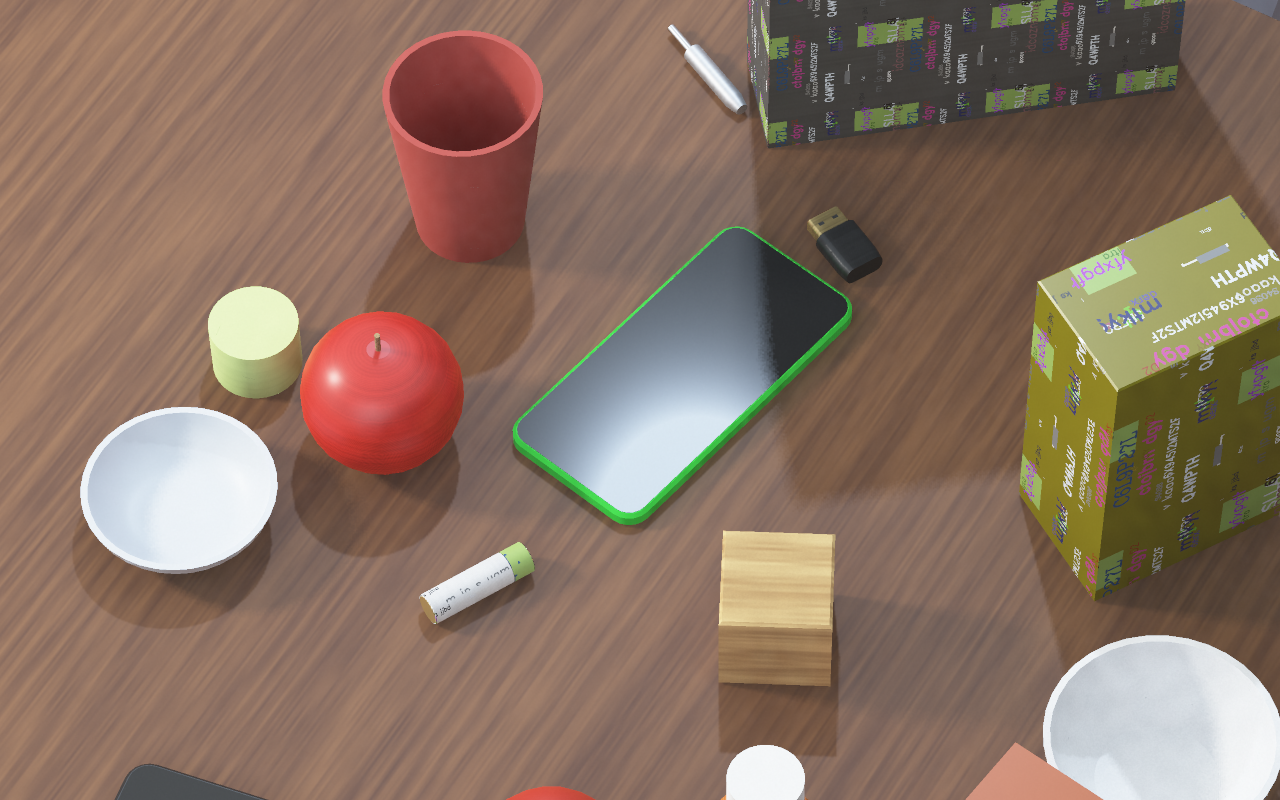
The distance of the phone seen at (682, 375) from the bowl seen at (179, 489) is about 23 centimetres.
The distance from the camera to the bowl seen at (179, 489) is 229 centimetres.
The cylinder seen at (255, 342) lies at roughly 231 centimetres from the camera.
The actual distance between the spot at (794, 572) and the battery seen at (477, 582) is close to 14 centimetres.
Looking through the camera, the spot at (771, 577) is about 221 centimetres away.
